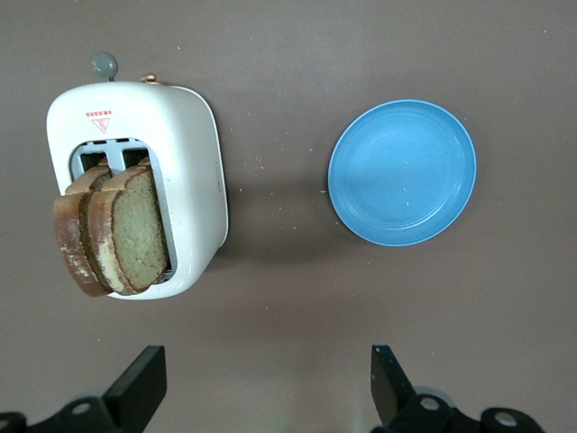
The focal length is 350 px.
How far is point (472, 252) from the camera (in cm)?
52.4
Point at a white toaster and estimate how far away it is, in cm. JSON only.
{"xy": [119, 121], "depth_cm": 31.7}
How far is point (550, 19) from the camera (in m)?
0.432
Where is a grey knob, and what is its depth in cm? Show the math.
Position in the image: (105, 65)
Edge pixels: (99, 76), (110, 54)
Span in pixels = √((110 − 99)² + (76 − 54)²) = 25 px
Physical span ≈ 2.2 cm
Distance = focal length × physical span ÷ span in pixels = 350 × 2.2 ÷ 25 = 30.8 cm
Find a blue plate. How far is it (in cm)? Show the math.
Position in the image: (403, 166)
Edge pixels: (328, 173), (475, 173)
Span in pixels = 475 − 328 = 147 px
Physical span ≈ 19.7 cm
Distance = focal length × physical span ÷ span in pixels = 350 × 19.7 ÷ 147 = 46.9 cm
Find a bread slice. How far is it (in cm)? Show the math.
Position in the image: (124, 225)
Edge pixels: (115, 176), (138, 293)
Span in pixels = √((138 − 115)² + (293 − 176)²) = 119 px
Physical span ≈ 10.5 cm
Distance = focal length × physical span ÷ span in pixels = 350 × 10.5 ÷ 119 = 30.9 cm
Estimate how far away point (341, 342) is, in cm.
57.4
